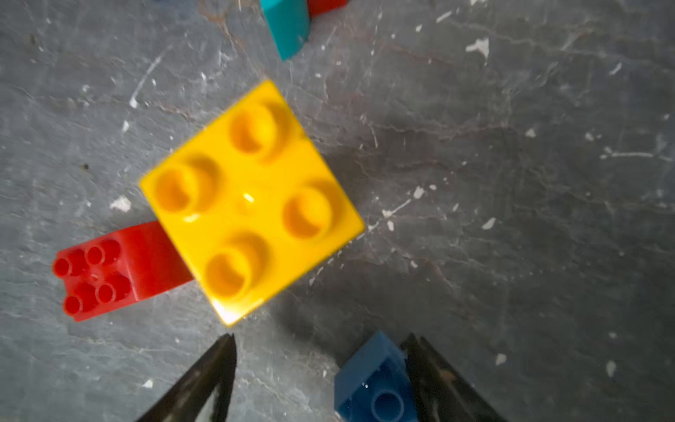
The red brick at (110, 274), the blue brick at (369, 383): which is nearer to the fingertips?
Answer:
the blue brick
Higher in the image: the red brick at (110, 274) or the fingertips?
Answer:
the red brick at (110, 274)
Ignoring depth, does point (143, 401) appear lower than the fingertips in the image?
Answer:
yes
